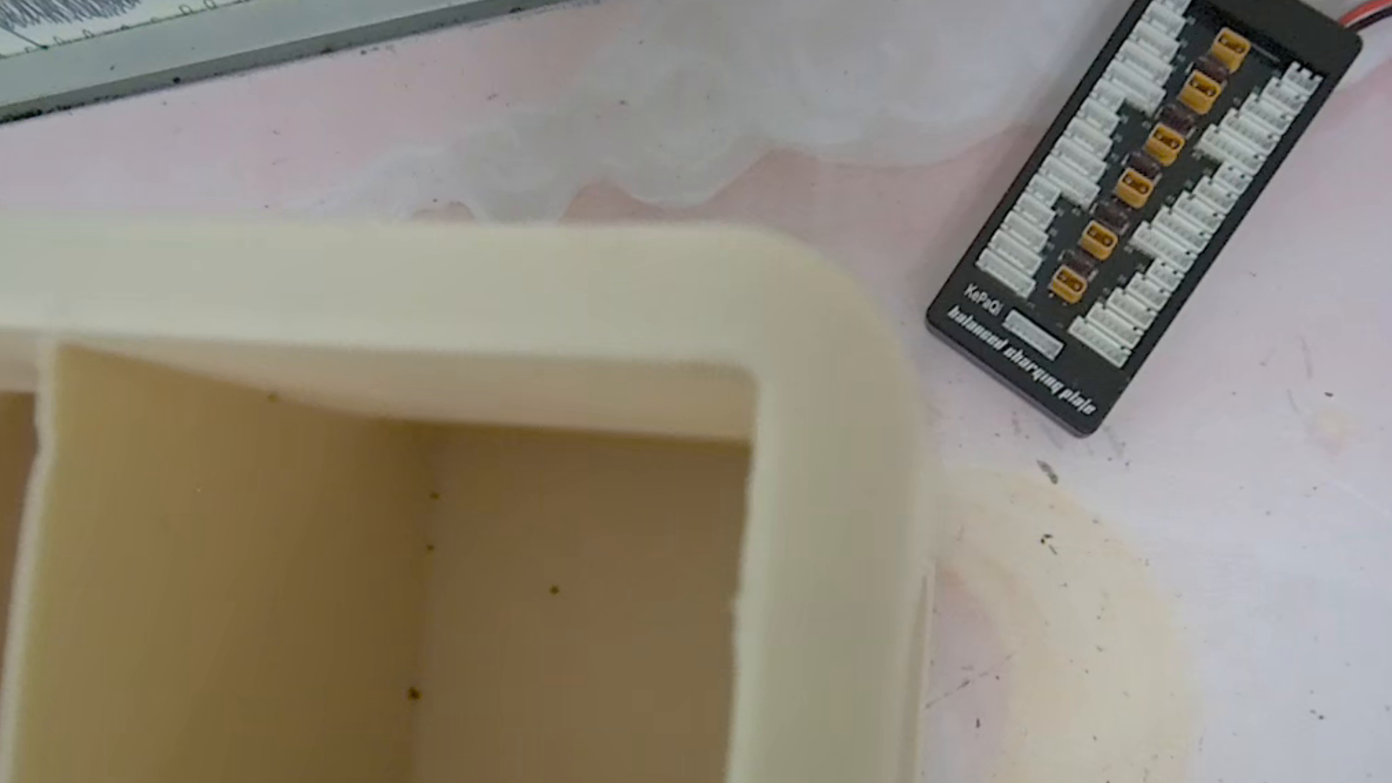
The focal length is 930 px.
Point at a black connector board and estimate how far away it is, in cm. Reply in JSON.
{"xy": [1219, 69], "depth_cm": 29.8}
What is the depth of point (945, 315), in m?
0.314
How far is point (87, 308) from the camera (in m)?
0.074
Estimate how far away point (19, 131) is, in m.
0.416
